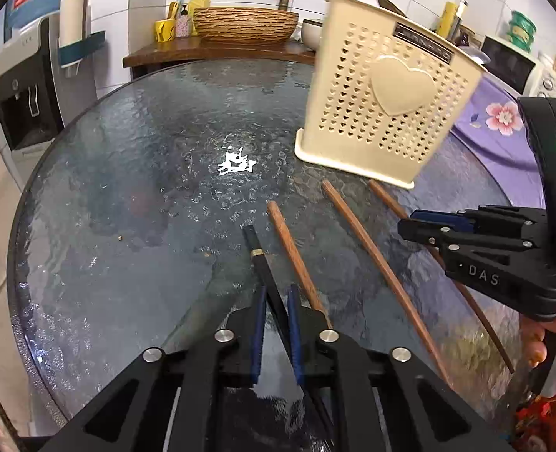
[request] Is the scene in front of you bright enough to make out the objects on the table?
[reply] Yes, the scene is well lit and the objects on the table are clearly visible.
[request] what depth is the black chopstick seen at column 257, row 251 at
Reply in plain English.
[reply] 14.9 centimeters.
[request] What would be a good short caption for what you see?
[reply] Chopsticks on a dark round table
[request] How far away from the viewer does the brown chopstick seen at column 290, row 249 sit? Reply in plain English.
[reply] The depth is 15.2 centimeters.
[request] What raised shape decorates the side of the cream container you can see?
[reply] A heart
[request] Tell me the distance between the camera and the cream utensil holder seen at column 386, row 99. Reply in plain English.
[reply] 15.3 centimeters from the camera.
